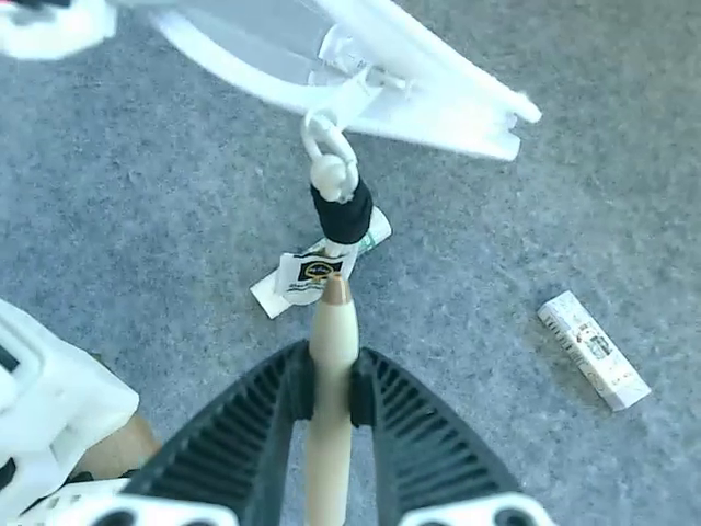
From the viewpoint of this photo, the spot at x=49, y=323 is 26 cm away.
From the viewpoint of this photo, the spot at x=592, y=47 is 34 cm away.
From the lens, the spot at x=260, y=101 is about 32 cm away.
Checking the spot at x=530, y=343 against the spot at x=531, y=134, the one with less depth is the spot at x=530, y=343.
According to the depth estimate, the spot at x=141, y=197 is 29 cm from the camera.
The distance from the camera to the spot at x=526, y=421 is 23 cm.
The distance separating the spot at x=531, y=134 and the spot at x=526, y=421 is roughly 17 cm.
